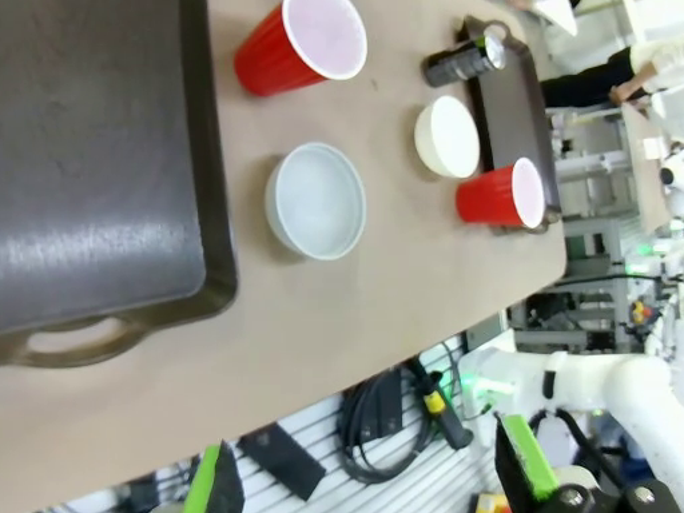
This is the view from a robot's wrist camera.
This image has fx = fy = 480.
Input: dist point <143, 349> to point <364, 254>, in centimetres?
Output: About 30.5cm.
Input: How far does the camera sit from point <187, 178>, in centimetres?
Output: About 43.3cm.
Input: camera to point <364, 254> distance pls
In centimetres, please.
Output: About 60.7cm.
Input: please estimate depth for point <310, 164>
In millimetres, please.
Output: About 506mm.
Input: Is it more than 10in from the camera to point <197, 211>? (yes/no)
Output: Yes.
